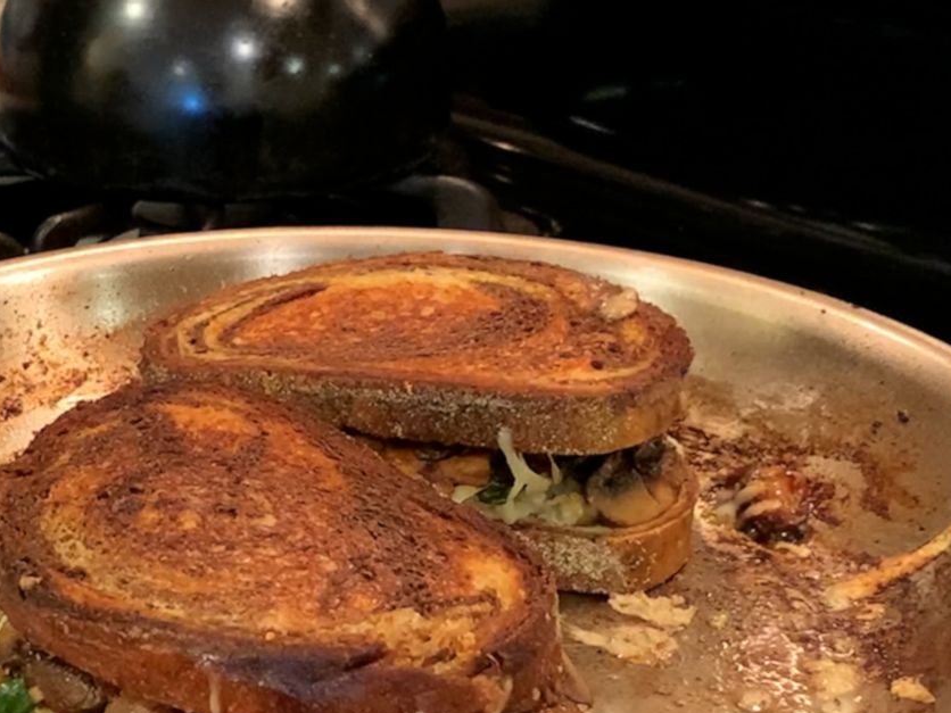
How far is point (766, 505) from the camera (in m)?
0.46
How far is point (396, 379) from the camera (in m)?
0.45
